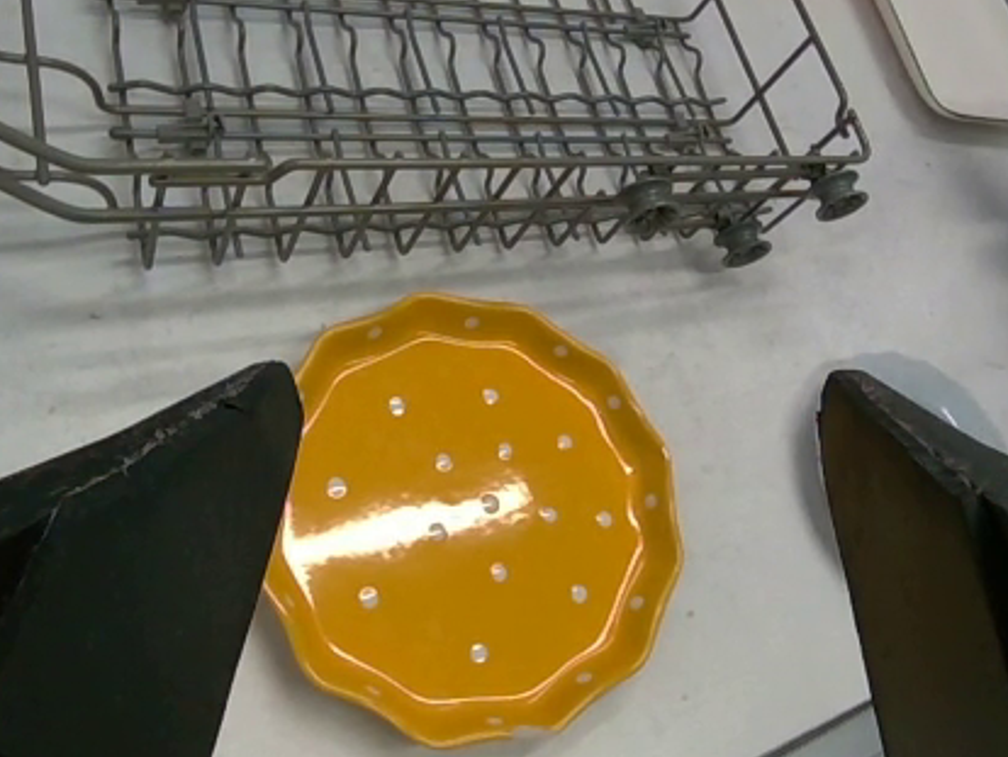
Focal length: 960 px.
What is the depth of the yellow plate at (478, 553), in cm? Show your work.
Actual size ≈ 19.4 cm
Edges: (445, 747), (513, 306)
Size in pixels = √((513 - 445)² + (747 - 306)²) = 446 px
Depth = focal length · actual size / size in pixels = 960 · 19.4 / 446 = 41.8 cm
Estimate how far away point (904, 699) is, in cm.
10.9
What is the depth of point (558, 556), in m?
0.430
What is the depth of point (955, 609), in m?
0.093
